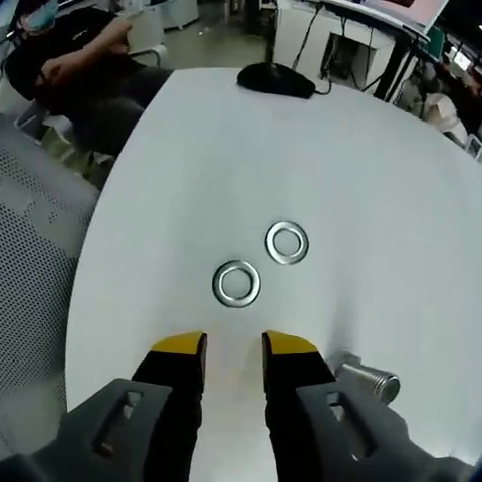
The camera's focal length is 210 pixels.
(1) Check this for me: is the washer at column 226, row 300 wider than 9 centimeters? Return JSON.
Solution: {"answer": false}
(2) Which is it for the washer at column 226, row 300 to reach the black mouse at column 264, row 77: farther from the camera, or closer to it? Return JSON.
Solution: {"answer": "farther"}
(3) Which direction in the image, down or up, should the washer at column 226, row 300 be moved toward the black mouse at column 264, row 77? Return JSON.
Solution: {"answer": "up"}
